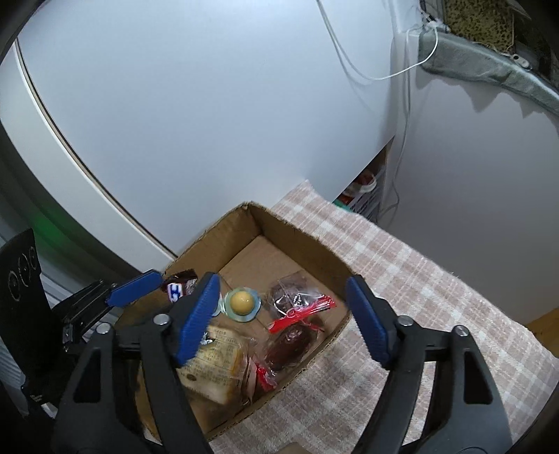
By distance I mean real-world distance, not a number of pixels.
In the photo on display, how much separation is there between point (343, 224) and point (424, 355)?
21.9 cm

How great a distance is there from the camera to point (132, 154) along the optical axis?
155 millimetres

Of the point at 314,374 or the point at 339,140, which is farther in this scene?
the point at 339,140

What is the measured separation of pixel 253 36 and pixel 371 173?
1.803ft

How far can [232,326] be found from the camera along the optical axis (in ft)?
0.700

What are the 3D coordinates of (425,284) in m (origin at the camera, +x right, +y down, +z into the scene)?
(0.156, 0.069, 0.188)

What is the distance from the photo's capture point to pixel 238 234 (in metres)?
0.259

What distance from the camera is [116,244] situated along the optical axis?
0.170 m

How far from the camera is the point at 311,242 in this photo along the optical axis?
7.61 inches

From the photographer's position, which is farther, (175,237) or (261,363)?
(175,237)

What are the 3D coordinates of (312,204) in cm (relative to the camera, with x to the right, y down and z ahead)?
(4.3, -2.3, 29.2)

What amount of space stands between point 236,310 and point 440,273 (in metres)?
0.231

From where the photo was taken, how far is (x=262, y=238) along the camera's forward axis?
10.86 inches

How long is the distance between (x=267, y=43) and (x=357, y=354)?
1.121ft

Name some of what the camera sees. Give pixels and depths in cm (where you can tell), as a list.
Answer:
- white cabinet [210,122]: 19.6 cm
- pink checked cloth [402,286]: 19.6 cm
- red tie [289,321]
- open cardboard box [295,233]: 20.5 cm
- yellow round sweet [241,302]: 21.4 cm
- wrapped bread packet [216,363]: 15.9 cm

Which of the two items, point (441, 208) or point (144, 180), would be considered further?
point (441, 208)

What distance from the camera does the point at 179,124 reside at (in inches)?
6.85

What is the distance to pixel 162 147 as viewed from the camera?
0.570ft
